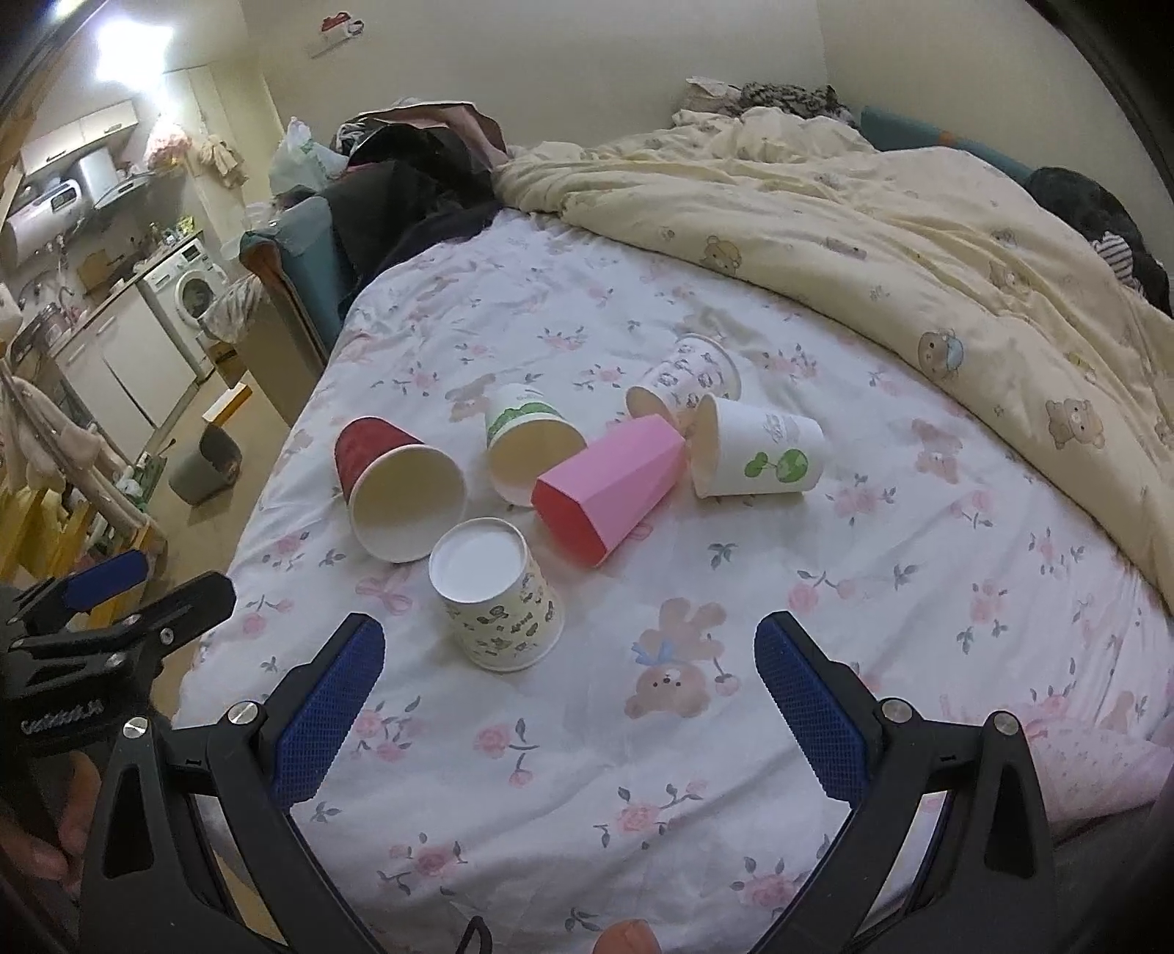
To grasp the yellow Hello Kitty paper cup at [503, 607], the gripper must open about 5.4 cm.
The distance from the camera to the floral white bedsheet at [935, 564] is 22.2 cm.
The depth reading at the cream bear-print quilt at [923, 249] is 38.4 cm.
